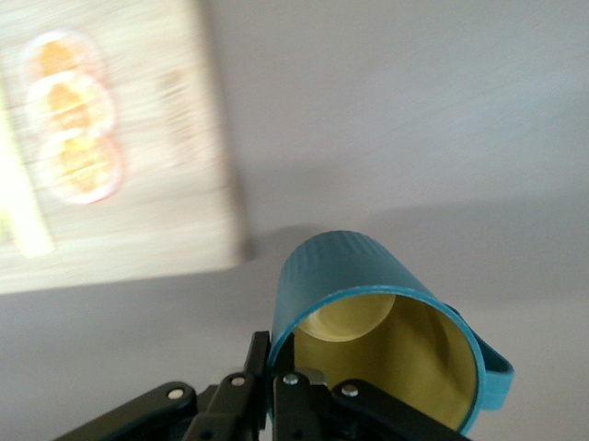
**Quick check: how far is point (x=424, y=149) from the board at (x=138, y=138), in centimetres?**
around 21.4 cm

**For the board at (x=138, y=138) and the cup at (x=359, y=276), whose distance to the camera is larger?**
the board

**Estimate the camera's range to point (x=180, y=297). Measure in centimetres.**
around 30.6 cm

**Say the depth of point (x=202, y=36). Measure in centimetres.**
around 25.7 cm

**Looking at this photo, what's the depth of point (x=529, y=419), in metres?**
around 0.285 m

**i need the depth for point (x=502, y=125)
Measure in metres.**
around 0.250 m

